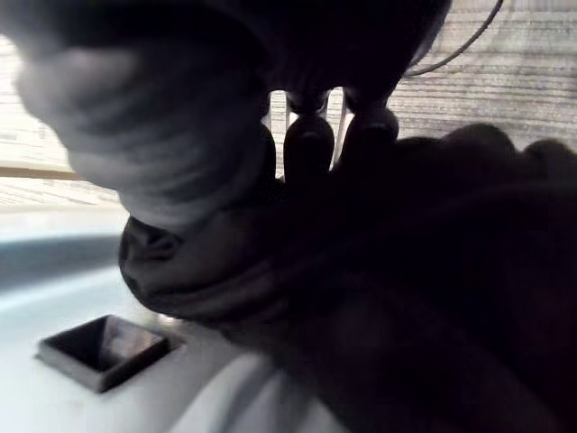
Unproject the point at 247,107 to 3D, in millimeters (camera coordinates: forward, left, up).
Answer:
(55, 7, 24)

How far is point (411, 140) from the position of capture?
0.10 m

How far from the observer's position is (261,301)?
0.08 m

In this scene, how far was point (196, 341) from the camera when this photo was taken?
0.08 metres

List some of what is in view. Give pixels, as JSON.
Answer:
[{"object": "dark cloth", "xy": [433, 270]}]

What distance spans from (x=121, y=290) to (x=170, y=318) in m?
0.03

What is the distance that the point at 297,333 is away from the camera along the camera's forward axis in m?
0.08

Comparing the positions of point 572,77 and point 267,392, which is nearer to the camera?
point 267,392

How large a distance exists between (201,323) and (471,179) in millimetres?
94

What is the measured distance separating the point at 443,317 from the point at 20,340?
4.38 inches

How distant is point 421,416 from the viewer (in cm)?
6.2

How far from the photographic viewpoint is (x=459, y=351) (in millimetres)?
69

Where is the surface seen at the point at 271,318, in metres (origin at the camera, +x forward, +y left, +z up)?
(0.079, 0.003, -0.027)

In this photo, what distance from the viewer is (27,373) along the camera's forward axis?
0.06 metres

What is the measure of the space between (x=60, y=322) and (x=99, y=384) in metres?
0.03

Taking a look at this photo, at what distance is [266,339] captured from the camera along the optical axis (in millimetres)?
77

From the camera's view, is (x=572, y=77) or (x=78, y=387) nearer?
(x=78, y=387)

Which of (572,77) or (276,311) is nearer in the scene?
(276,311)
